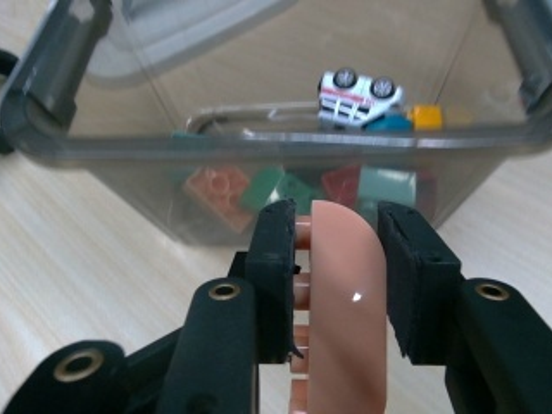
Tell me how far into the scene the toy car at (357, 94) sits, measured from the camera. Approximately 25.9 centimetres
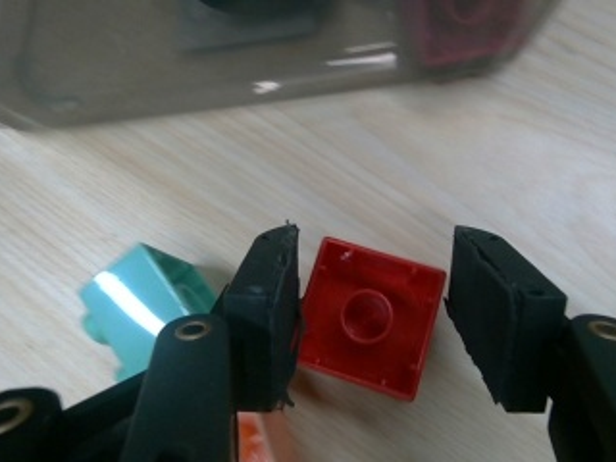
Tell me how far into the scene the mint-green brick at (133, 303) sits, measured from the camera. Approximately 10.0 centimetres
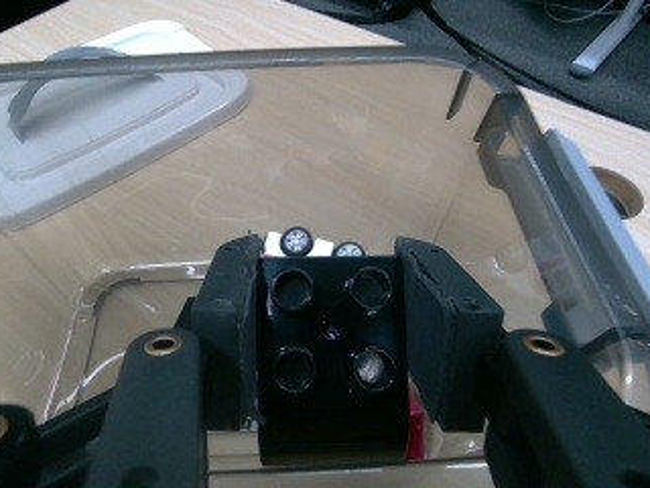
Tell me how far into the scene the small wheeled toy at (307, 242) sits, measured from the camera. Approximately 22.3 centimetres
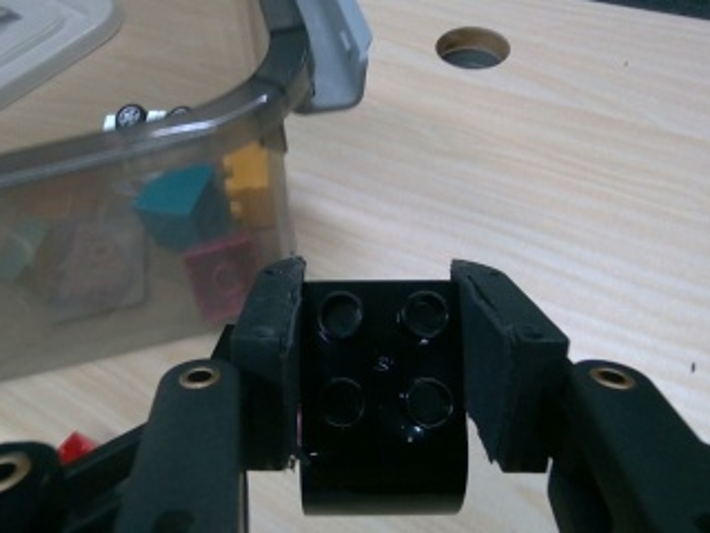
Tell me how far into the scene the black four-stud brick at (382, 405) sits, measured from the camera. Approximately 9.0 centimetres
